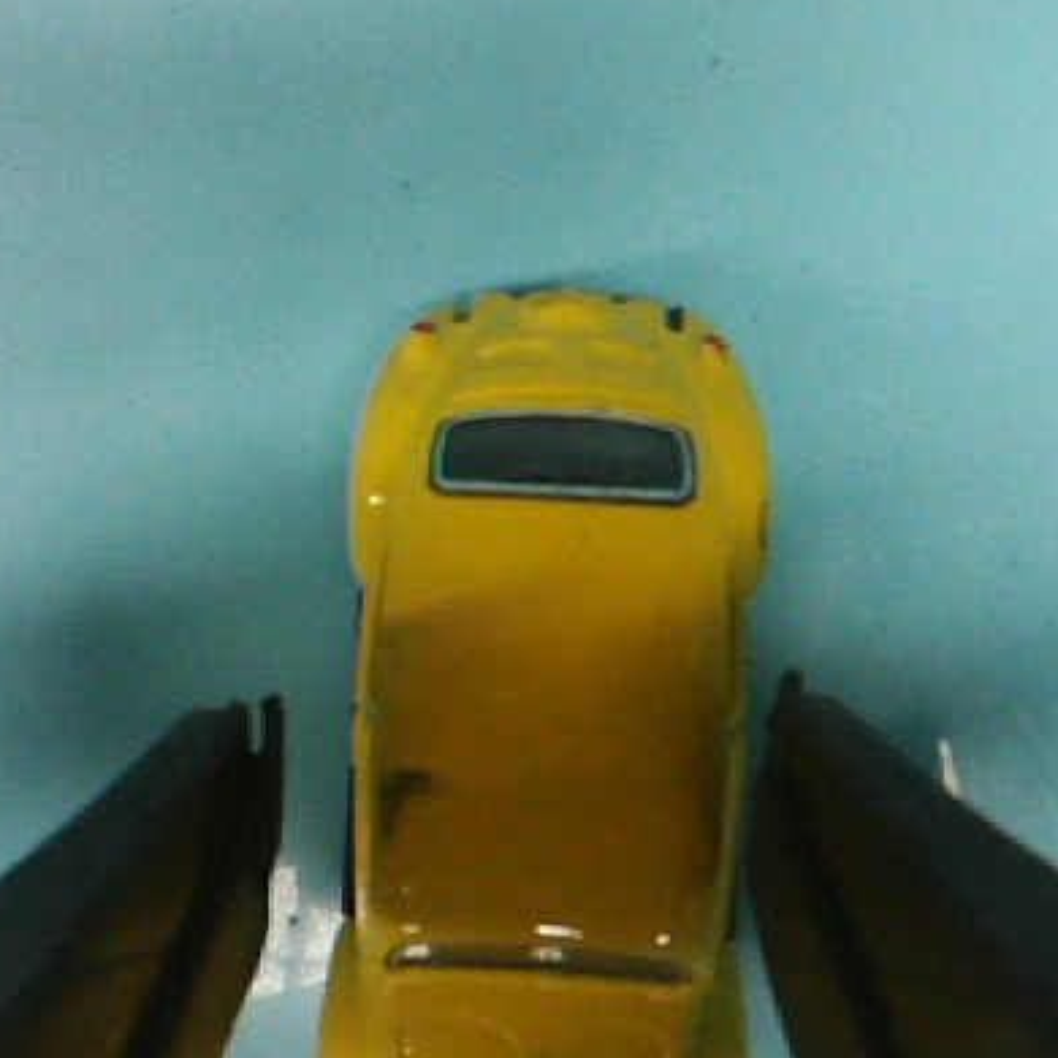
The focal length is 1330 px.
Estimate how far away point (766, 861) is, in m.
0.124
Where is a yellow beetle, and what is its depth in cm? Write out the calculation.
Position in the image: (535, 1002)
Opposite edges: (352, 736), (745, 751)
Size in the image = √((745 - 352)² + (751 - 736)²) = 393 px
Actual size ≈ 3.9 cm
Distance from the camera = focal length × actual size / size in the image = 1330 × 3.9 / 393 = 13.2 cm
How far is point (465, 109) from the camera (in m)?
0.171
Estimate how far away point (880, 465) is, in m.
0.168
